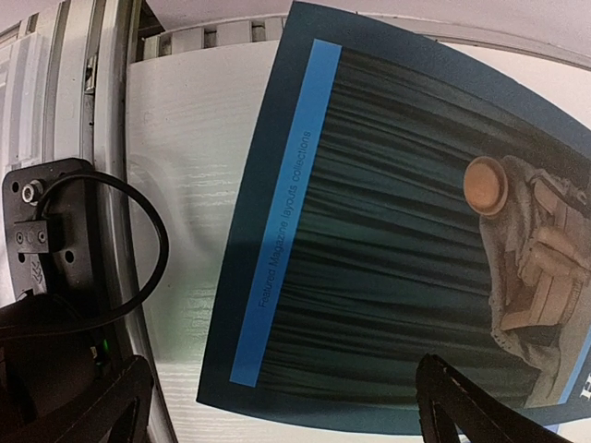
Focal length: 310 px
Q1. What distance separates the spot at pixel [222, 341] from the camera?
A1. 150 mm.

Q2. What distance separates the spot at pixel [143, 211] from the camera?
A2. 153 mm.

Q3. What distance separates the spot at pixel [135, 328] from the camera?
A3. 153 mm.

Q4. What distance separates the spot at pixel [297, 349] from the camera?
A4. 151 mm.

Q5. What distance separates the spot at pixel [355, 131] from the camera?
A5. 146 mm.

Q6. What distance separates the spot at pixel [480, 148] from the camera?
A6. 146 mm.

